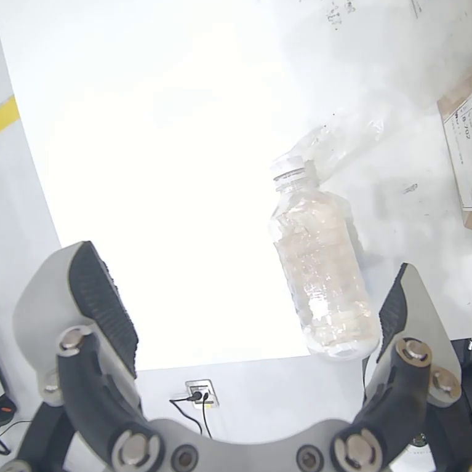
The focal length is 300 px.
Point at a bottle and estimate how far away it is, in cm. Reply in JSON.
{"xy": [339, 322], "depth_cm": 26.0}
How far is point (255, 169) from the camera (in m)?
0.297
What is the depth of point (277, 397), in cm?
106.0
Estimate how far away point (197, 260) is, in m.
0.336
